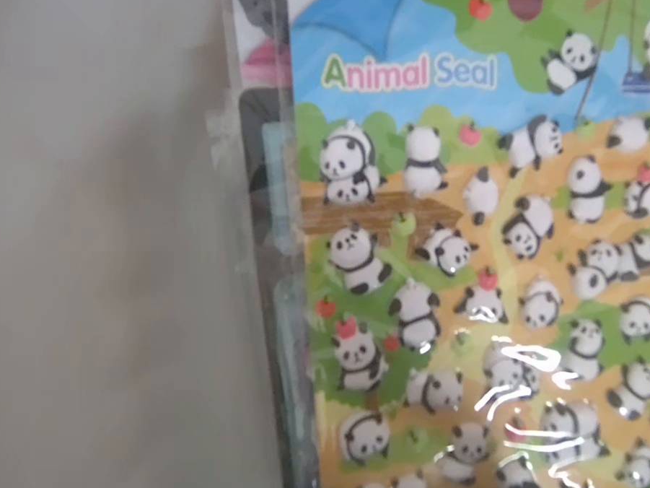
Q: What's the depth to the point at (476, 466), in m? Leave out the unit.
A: 0.087
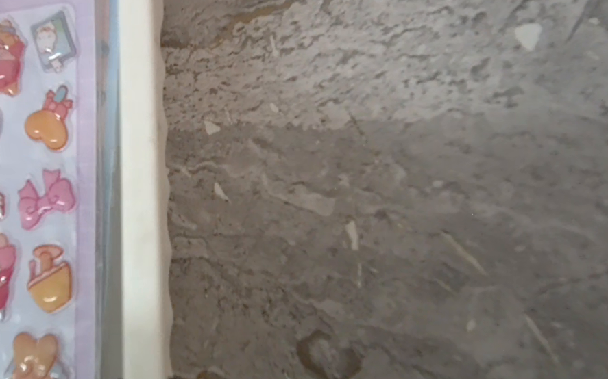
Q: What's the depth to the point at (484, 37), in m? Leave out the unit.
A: 0.129
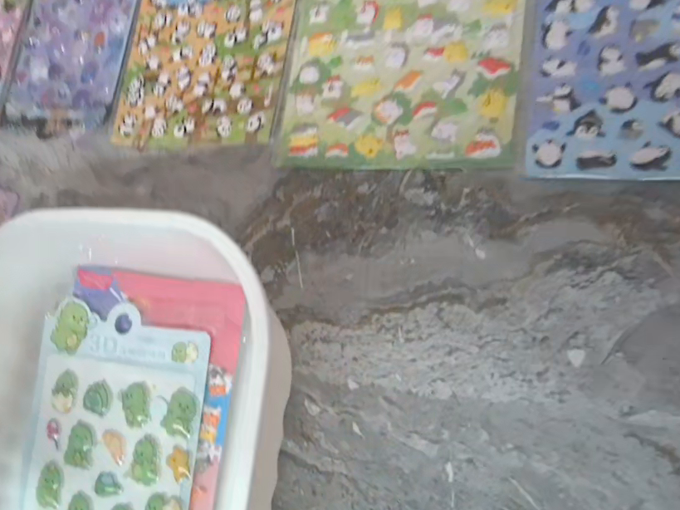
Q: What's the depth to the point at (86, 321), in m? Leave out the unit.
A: 0.263
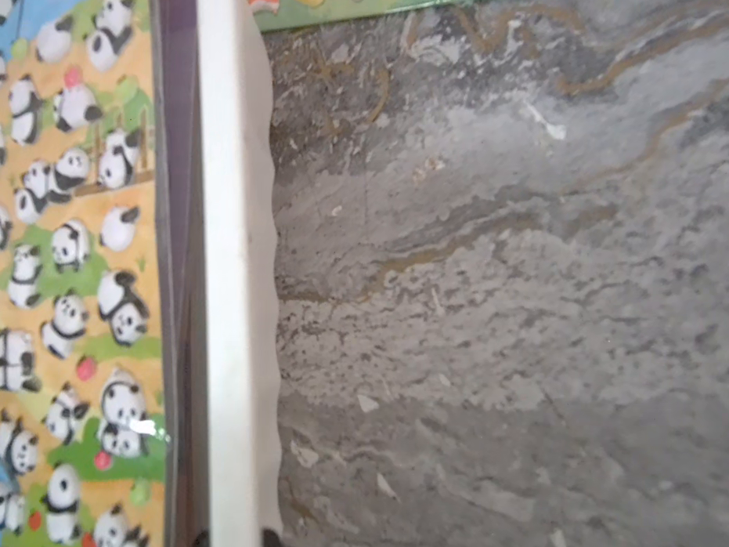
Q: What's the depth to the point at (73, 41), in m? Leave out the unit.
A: 0.097
